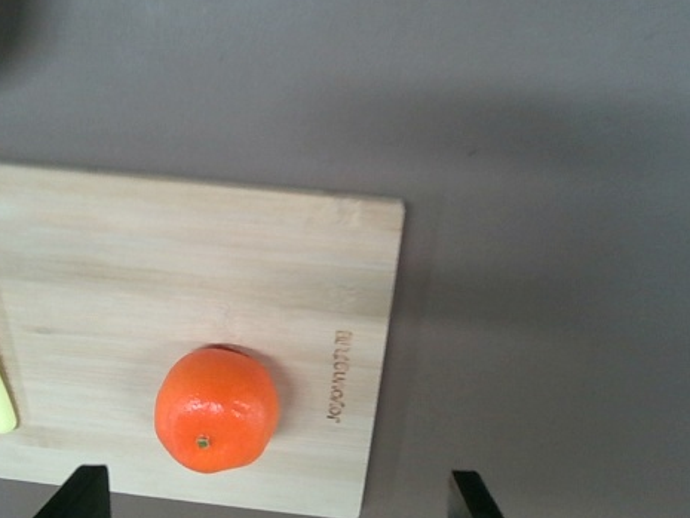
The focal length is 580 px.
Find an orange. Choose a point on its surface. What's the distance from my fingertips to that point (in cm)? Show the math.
Where the fingertips would meet: at (280, 501), depth ≈ 16.4 cm
Orange: at (217, 400), depth ≈ 33.1 cm
Forward = object depth − fingertip depth = 33.1 − 16.4 = 16.7 cm
Right of the fingertips ≈ -4.6 cm
Down from the fingertips ≈ 0.5 cm
Distance = √(forward² + right² + down²) = √(16.7² + (-4.6)² + 0.5²) = 17.3 cm
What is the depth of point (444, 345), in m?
0.376
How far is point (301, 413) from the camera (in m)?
0.391
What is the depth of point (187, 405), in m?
0.331
